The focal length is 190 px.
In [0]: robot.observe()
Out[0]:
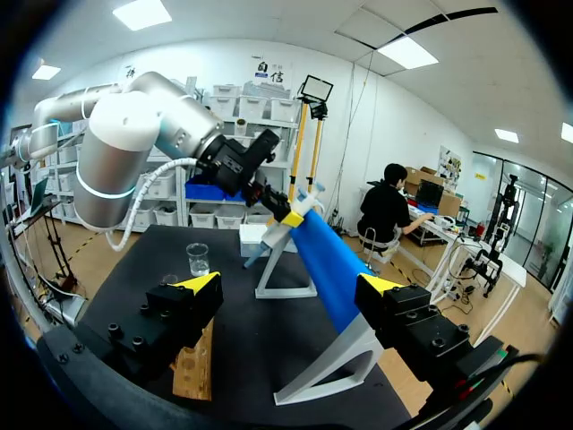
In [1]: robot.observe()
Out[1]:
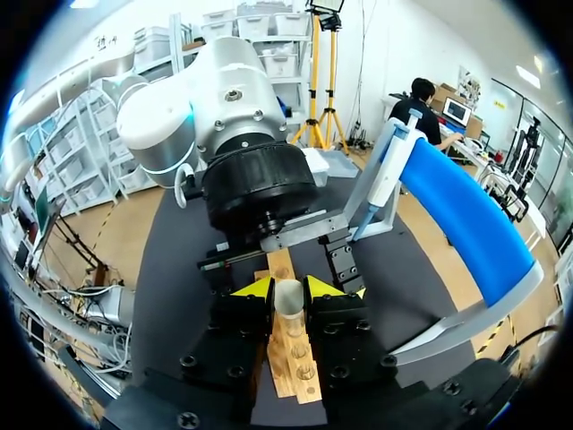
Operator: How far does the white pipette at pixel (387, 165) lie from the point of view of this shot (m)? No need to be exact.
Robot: 0.2 m.
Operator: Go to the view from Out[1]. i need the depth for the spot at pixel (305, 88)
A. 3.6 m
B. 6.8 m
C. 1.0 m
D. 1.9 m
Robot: D
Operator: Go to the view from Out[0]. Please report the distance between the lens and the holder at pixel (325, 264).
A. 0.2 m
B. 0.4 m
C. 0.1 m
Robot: A
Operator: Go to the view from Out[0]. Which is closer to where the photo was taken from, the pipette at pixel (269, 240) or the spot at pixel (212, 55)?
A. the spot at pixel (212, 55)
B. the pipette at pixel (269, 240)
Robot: B
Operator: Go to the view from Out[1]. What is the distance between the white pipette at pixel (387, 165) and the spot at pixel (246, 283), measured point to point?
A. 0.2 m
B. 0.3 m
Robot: B
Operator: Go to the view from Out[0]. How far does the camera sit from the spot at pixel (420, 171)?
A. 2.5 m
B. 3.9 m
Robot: A
